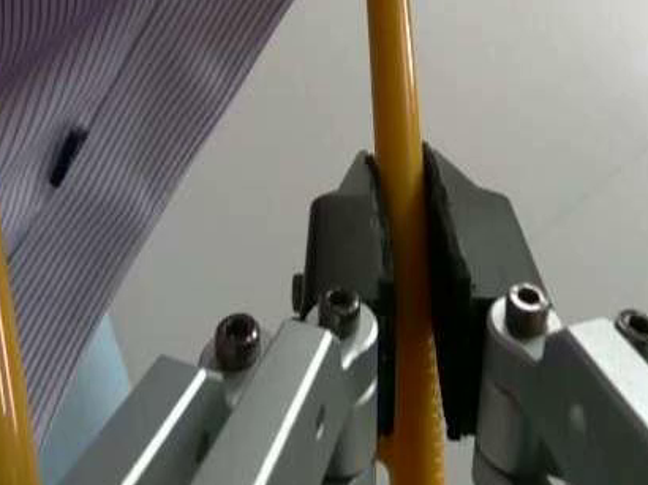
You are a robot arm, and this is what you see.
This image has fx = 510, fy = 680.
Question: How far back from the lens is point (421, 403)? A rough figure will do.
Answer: 12 centimeters

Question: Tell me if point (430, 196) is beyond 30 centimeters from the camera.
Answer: no

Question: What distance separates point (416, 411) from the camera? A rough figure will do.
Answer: 12 centimeters

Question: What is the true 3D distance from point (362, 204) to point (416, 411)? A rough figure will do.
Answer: 4 centimeters

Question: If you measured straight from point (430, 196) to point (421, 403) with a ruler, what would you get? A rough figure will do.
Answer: 4 centimeters

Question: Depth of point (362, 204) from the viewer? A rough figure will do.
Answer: 11 centimeters

